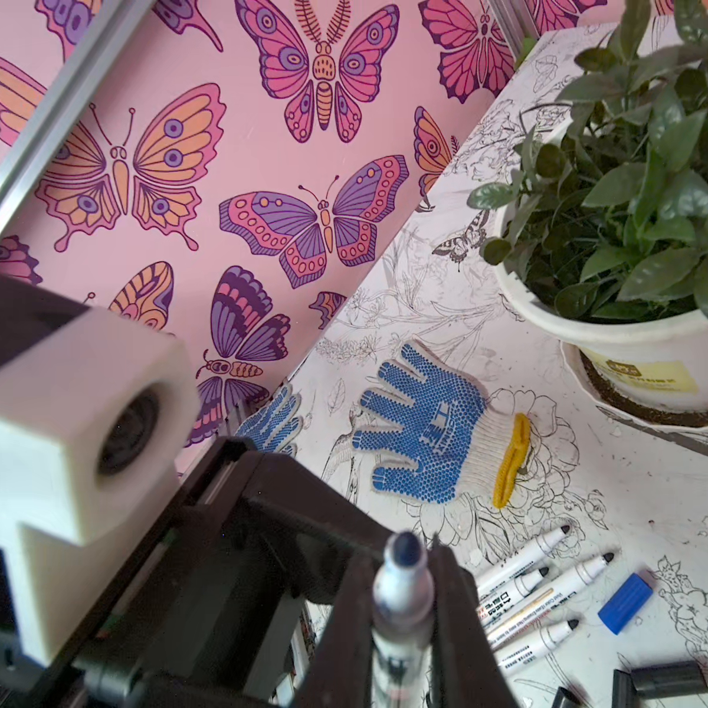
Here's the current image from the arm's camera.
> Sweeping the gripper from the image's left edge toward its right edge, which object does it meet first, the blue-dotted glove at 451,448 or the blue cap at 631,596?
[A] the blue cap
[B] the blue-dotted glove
[B]
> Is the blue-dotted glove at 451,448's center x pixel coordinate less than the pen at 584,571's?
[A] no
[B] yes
[B]
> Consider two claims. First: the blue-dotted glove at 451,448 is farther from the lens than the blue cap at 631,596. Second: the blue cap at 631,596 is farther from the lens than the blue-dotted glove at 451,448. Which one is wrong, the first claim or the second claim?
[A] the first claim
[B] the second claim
[B]
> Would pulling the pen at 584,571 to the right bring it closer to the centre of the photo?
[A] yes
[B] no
[B]
